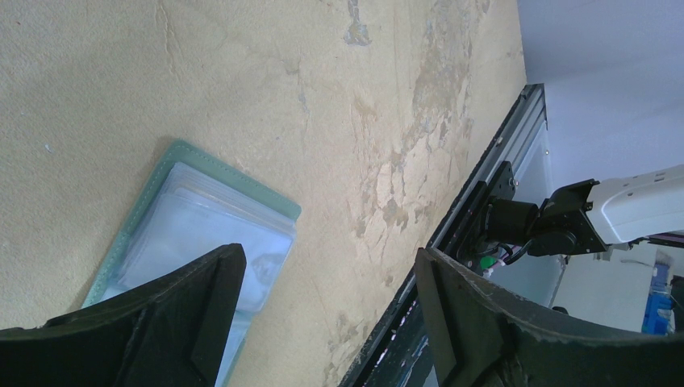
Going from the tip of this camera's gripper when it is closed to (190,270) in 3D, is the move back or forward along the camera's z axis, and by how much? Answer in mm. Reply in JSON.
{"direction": "back", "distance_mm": 41}

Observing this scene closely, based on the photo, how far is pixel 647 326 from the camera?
7.293 ft

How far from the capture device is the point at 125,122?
178 mm

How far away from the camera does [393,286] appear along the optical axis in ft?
1.245

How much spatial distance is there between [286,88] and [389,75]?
0.120 meters

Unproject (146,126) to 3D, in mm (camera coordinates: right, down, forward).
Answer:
(-107, -37, 185)

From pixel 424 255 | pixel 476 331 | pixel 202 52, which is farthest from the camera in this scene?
pixel 202 52

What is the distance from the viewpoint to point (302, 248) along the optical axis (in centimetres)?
27.7

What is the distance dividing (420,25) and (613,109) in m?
0.453

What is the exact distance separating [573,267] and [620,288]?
301 mm

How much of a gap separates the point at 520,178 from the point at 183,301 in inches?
24.69

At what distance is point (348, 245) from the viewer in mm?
317

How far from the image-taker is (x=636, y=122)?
58.3 cm

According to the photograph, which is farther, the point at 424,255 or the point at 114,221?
the point at 114,221

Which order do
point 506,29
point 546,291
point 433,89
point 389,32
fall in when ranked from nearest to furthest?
point 389,32
point 433,89
point 506,29
point 546,291

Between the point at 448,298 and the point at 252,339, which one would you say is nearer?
the point at 448,298

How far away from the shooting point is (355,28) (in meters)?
0.287

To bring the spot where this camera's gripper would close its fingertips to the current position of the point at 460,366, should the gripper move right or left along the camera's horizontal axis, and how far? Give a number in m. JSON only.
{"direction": "right", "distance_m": 0.039}

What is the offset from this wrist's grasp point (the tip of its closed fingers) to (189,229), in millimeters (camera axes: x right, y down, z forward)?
(-79, -6, 43)

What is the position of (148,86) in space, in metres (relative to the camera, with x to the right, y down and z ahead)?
(-0.105, -0.058, 0.183)

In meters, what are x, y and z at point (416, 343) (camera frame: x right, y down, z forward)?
(0.085, 0.180, 0.422)

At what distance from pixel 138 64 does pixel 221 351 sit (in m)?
0.149

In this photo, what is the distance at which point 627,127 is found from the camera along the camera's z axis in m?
0.597

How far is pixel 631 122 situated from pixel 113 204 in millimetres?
745

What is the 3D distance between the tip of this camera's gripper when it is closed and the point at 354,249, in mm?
178

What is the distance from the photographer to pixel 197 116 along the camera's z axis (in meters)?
0.204
